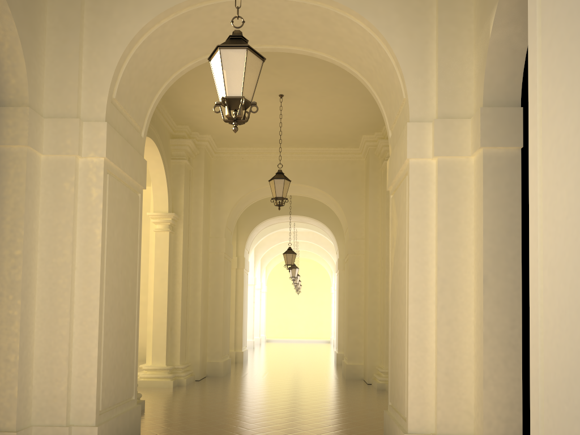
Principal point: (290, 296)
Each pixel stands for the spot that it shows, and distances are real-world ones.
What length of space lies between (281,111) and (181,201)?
3379mm

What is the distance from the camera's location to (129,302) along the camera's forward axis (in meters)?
6.80

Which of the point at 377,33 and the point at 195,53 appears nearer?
the point at 377,33

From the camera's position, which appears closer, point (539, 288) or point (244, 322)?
point (539, 288)

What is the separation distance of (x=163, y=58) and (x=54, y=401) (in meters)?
4.65

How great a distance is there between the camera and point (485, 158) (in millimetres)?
5332

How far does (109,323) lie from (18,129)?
7.83 feet

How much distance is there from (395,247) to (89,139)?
4.04 metres

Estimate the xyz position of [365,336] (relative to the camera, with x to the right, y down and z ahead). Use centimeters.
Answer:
(208, 110, 1367)

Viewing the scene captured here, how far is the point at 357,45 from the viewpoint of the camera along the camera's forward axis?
647 cm

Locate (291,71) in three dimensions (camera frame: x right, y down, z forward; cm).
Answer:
(3, -446, 984)

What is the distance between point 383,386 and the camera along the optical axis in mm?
12075

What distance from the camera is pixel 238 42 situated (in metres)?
4.14

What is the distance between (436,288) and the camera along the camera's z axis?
561 centimetres

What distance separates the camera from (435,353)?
5.62 meters

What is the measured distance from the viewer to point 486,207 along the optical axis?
5312mm

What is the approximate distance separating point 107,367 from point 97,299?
2.84 ft

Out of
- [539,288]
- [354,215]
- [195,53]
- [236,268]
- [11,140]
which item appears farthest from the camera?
[236,268]

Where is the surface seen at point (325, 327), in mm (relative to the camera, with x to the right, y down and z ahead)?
(2955, 2549, 40752)

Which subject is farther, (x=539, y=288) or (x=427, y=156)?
(x=427, y=156)

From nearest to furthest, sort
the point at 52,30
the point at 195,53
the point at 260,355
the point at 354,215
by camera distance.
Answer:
the point at 52,30
the point at 195,53
the point at 354,215
the point at 260,355

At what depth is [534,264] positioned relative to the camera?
254cm

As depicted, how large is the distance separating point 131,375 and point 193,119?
302 inches
